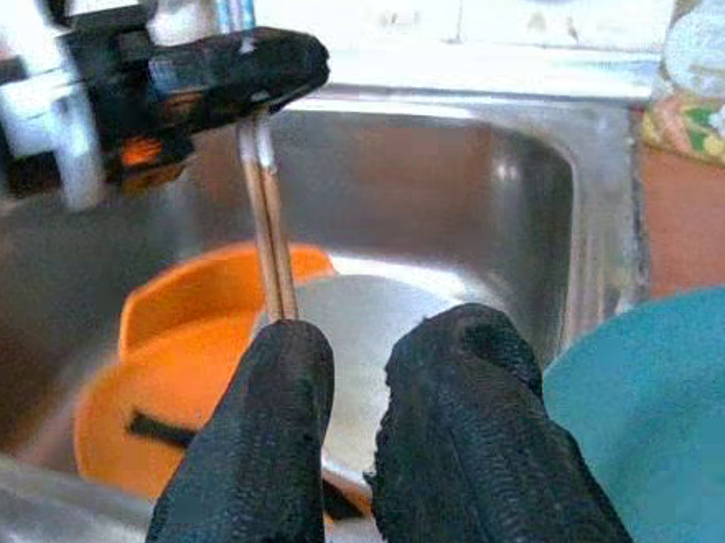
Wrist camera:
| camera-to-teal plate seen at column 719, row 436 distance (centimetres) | 21 |
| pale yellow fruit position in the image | Not in view. |
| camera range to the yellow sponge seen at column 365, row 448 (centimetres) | Yellow sponge not visible. |
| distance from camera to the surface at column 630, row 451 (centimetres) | 20 |
